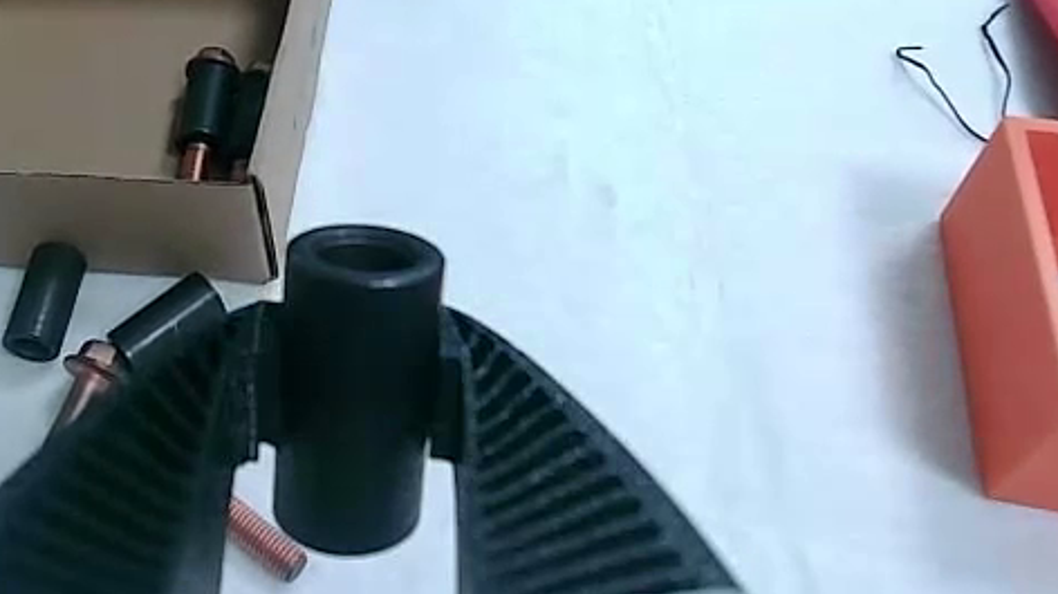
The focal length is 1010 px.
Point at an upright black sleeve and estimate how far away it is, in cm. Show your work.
Pixel: (359, 433)
Edges: (345, 224), (364, 553)
Apparent size = sqrt((364 - 345)**2 + (553 - 224)**2) = 330 px
True size ~ 4.6 cm
Distance = focal length * true size / apparent size = 1010 * 4.6 / 330 = 14.1 cm
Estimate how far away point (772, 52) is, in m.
0.391
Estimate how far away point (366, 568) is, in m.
0.273
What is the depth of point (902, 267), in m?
0.327
